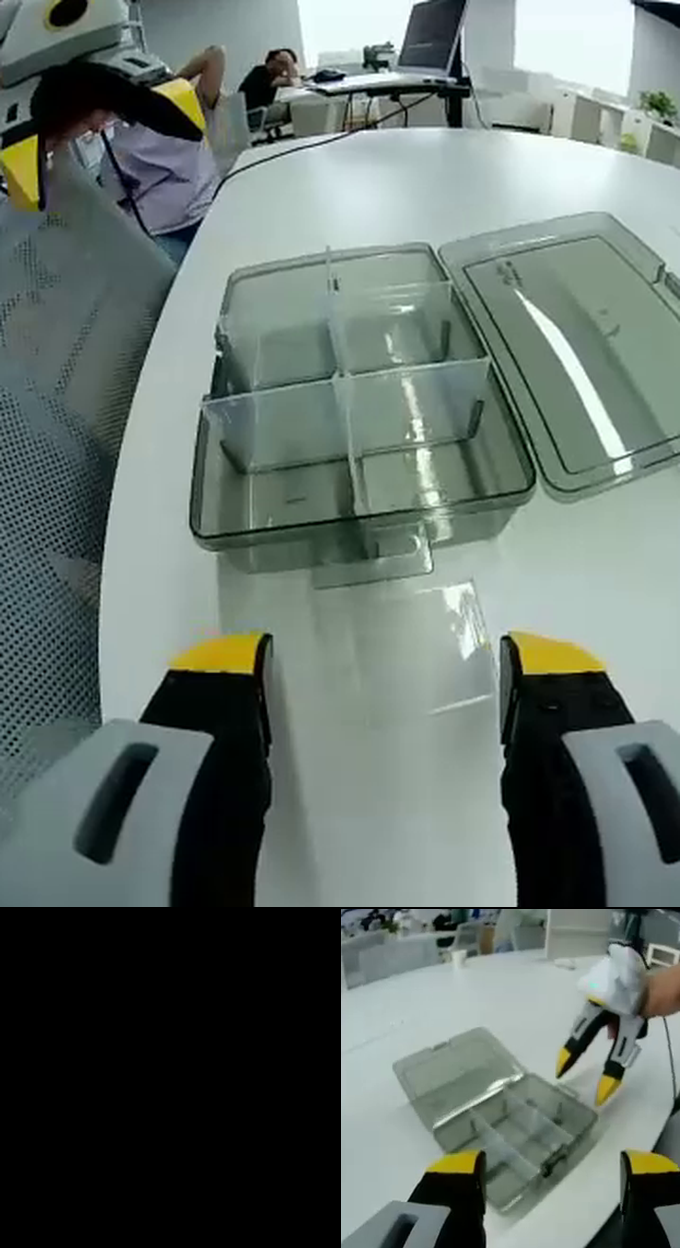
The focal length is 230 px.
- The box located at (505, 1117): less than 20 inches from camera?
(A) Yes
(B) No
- A
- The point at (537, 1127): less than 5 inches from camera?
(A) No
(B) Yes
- A
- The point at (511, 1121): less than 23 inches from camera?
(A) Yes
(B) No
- A
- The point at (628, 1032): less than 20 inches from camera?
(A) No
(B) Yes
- B
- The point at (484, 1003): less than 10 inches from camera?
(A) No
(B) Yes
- A
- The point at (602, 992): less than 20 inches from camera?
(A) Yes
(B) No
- A
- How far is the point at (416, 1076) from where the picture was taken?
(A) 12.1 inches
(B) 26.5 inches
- A
